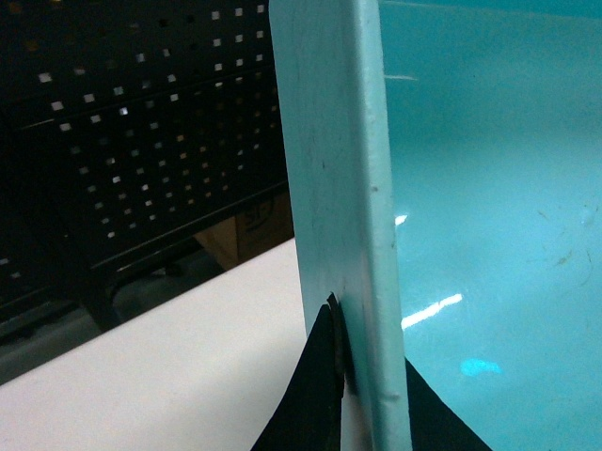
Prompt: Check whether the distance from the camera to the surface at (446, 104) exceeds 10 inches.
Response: no

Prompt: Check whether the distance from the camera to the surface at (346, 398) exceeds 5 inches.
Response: no

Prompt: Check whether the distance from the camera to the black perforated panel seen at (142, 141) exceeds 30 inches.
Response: no

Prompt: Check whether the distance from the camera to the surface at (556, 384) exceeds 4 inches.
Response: yes

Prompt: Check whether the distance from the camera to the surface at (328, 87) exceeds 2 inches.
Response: yes

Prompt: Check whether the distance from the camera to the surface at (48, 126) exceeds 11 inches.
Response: yes

